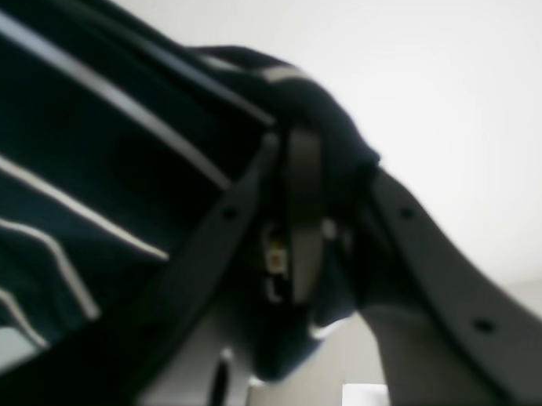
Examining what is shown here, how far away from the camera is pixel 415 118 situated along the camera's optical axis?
0.688m

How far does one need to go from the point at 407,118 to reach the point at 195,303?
2.254ft

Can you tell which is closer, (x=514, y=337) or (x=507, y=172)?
(x=514, y=337)

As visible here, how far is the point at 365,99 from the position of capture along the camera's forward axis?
2.210 ft

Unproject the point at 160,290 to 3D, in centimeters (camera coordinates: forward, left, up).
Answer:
(7.0, 1.7, -1.3)

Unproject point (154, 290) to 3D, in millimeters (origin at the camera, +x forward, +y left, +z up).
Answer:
(70, 17, -13)

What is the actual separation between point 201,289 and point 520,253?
1096 millimetres

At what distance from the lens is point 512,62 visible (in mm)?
574

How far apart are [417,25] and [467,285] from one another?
1.898ft

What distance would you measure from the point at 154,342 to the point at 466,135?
2.434 ft

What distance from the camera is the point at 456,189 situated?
816mm

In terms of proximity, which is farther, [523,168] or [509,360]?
[523,168]

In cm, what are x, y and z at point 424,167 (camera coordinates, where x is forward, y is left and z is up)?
(77.8, -29.0, 6.7)

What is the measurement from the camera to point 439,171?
0.784 m

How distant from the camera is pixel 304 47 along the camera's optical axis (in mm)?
609

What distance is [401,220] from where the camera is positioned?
0.082 m

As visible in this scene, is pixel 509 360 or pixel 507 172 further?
pixel 507 172

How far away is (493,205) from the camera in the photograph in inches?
33.07

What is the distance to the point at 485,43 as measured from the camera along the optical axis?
559 millimetres

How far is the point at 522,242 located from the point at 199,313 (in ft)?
3.461

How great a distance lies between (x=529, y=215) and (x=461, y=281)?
3.086 ft
